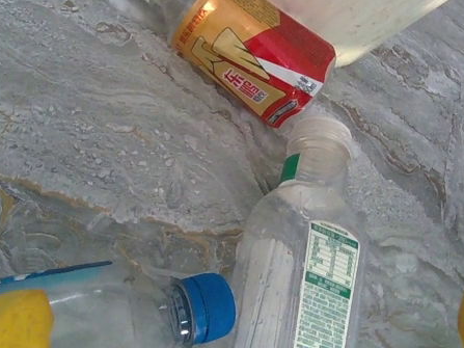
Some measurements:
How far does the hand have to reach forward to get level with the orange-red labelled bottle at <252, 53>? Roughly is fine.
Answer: 0.17 m.
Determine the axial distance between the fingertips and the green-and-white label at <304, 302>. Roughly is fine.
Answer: 0.07 m.
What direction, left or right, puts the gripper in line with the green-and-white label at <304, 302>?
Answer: Right.
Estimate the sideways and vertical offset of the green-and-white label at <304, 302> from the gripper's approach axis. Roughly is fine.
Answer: 0.02 m to the right and 0.07 m down.
